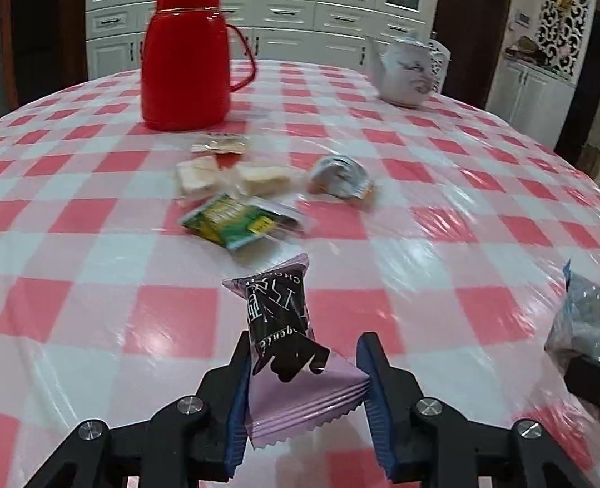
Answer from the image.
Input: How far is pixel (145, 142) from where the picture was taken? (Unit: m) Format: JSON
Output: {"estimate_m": 0.386}
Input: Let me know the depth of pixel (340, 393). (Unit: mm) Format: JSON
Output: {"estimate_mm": 90}
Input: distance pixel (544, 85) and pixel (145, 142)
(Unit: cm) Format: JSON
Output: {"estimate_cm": 330.8}
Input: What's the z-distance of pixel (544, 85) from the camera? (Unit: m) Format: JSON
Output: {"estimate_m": 2.266}
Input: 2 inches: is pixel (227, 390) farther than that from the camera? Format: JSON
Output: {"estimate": true}
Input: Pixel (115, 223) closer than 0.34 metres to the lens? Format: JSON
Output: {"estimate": true}
